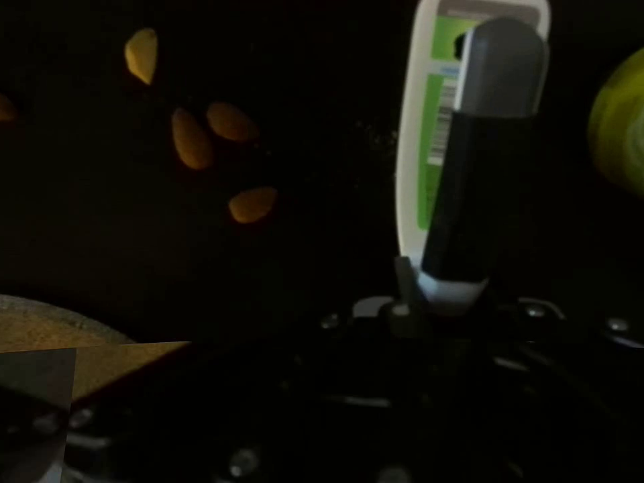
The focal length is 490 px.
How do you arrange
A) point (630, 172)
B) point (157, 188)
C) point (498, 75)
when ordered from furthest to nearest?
1. point (157, 188)
2. point (630, 172)
3. point (498, 75)

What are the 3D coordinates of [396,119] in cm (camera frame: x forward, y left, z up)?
(17.8, -2.7, 4.4)

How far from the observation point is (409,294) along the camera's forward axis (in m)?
0.141

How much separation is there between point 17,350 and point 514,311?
182 millimetres

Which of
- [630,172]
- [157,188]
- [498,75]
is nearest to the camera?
[498,75]

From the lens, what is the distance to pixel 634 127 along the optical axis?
0.153 m

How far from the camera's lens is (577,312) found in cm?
22.4

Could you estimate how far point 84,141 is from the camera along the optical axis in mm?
174

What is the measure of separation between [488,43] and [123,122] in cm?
12.3

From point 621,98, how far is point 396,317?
111 mm

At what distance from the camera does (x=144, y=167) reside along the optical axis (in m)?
0.179

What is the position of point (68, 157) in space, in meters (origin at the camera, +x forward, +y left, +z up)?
(0.176, 0.087, 0.029)

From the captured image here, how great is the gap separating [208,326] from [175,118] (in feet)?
0.282

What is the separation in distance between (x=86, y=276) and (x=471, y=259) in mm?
145

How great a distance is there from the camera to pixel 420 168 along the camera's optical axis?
0.162 metres

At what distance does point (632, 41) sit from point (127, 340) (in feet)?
0.733

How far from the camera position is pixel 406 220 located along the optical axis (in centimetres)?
16.7

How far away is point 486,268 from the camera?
13.6cm

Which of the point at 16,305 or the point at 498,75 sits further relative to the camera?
the point at 16,305

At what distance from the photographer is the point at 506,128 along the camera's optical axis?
4.42 inches

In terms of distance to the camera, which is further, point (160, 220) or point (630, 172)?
point (160, 220)

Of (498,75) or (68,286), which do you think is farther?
(68,286)

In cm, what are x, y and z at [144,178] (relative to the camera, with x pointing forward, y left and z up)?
(18.1, 6.3, 2.3)
